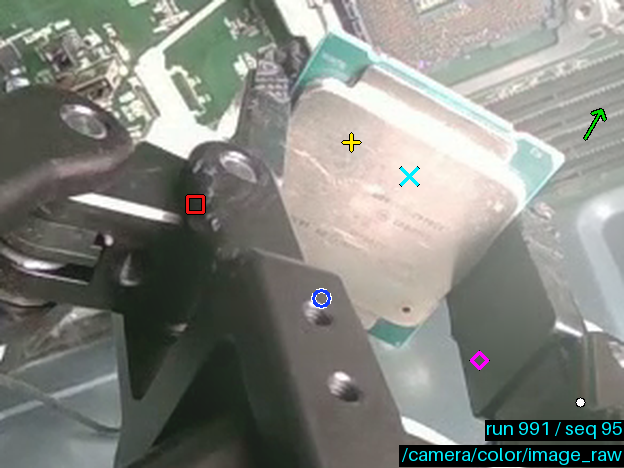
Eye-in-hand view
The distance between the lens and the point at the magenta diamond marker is 139mm.
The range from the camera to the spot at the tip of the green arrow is 268mm.
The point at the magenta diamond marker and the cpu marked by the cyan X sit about 33mm from each other.
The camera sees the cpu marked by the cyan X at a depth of 141mm.
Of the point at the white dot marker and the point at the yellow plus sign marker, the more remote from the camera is the point at the yellow plus sign marker.
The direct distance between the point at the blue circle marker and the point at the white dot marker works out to 41mm.
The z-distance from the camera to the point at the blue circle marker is 94mm.
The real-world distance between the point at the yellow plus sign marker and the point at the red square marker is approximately 37mm.
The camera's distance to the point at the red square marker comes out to 113mm.
